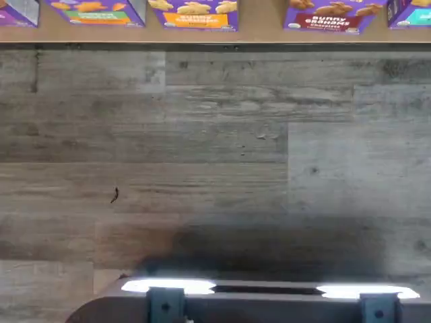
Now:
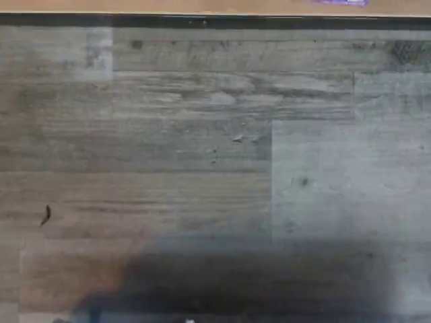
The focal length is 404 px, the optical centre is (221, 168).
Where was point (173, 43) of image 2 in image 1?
[211, 63]
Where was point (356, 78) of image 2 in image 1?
[355, 89]
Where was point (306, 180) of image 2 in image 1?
[315, 169]
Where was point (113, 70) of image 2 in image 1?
[166, 84]
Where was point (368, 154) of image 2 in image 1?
[364, 149]
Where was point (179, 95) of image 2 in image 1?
[216, 103]
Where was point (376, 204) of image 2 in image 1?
[370, 188]
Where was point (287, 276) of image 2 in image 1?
[300, 244]
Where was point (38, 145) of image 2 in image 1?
[108, 142]
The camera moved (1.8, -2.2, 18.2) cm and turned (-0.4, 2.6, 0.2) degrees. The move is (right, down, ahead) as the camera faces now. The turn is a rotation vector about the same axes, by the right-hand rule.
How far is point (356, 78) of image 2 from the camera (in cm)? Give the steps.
In image 1: (355, 89)
Lens distortion: small
With the camera's turn undone = (355, 89) rotated by (0.4, -2.6, -0.2) degrees = (335, 87)
Parallax in x = 335 − 356 = -21 px
Pixels from centre = 335 − 221 = 114 px
Depth = (focal length × move right − pixels from centre × move ahead) / parallax = (404 × 1.8 − 114 × 18.2) / (-21) = (727.2 − 2074.8) / (-21) = -1347.6 / (-21) = 64.2 cm
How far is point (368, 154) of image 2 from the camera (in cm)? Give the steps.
In image 1: (364, 149)
Lens distortion: small
With the camera's turn undone = (364, 149) rotated by (0.4, -2.6, -0.2) degrees = (344, 146)
Parallax in x = 344 − 368 = -24 px
Pixels from centre = 344 − 221 = 123 px
Depth = (focal length × move right − pixels from centre × move ahead) / parallax = (404 × 1.8 − 123 × 18.2) / (-24) = (727.2 − 2238.6) / (-24) = -1511.4 / (-24) = 63.0 cm
